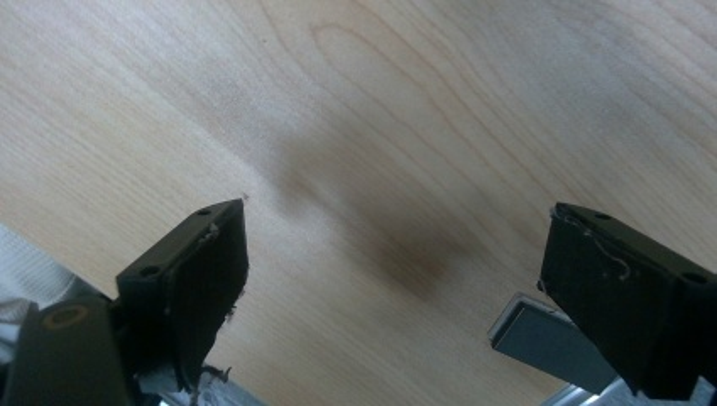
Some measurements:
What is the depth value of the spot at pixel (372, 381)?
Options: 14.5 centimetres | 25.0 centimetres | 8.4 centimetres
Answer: 14.5 centimetres
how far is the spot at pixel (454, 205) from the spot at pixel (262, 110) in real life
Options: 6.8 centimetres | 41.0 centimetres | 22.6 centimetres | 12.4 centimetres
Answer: 6.8 centimetres
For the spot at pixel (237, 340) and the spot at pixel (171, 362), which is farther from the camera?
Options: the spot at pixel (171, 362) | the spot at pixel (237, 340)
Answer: the spot at pixel (237, 340)
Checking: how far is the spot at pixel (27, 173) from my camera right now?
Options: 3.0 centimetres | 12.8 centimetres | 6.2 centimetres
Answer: 12.8 centimetres
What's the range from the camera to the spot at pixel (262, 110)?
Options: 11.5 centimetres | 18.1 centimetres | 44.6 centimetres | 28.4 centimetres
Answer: 11.5 centimetres
